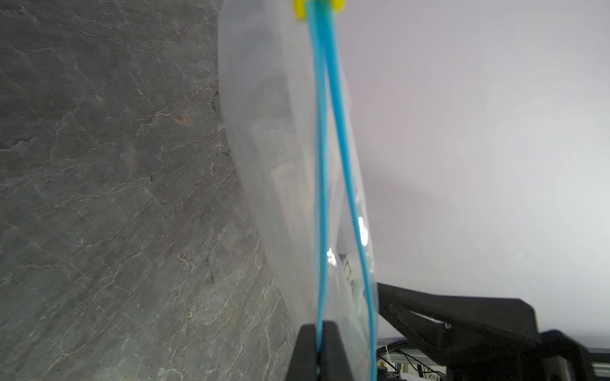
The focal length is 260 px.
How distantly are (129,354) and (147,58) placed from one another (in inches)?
9.54

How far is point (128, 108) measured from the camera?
22.9 centimetres

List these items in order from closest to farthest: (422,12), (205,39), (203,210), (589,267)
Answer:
(203,210) → (205,39) → (422,12) → (589,267)

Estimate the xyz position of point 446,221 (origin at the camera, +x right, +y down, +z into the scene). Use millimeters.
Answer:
(336, 68, 599)

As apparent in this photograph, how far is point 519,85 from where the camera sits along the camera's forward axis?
0.475 meters

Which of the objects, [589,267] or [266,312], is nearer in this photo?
[266,312]

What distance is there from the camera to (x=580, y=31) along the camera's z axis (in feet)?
1.394

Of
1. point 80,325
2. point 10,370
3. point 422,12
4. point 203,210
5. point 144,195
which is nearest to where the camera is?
point 10,370

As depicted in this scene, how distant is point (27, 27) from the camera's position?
17.8 centimetres

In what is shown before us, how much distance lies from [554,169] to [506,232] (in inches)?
5.93

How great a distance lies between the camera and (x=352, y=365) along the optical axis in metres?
0.189

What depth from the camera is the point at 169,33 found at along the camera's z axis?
284mm

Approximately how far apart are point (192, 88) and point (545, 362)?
0.357 meters

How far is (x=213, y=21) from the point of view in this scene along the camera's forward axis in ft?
1.167

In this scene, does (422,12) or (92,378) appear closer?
(92,378)

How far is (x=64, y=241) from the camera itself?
176mm

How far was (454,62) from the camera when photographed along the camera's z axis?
493 millimetres

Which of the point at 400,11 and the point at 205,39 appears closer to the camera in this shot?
the point at 205,39

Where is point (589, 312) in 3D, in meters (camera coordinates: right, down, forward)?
(0.655, 0.263, 0.570)

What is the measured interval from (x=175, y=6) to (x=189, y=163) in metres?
0.170

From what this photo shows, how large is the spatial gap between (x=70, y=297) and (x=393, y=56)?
1.905 feet

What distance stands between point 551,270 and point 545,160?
0.248 m

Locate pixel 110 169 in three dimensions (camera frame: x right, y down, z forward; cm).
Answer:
(-15.2, -1.5, 20.8)
